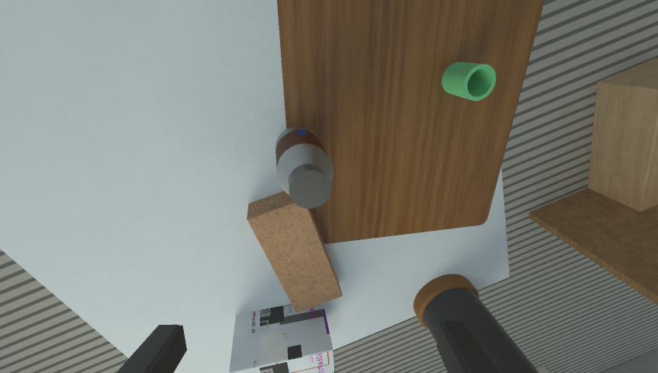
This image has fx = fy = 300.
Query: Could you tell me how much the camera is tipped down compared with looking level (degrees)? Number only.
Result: 62
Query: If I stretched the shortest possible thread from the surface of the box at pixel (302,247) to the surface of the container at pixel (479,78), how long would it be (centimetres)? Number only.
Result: 17.1
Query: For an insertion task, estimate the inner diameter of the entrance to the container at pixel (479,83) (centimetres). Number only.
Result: 2.3
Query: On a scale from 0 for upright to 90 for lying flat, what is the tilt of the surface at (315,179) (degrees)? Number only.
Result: 90
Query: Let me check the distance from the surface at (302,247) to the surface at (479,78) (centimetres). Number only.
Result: 23.3
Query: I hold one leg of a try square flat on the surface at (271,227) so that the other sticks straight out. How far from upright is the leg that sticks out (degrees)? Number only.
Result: 0
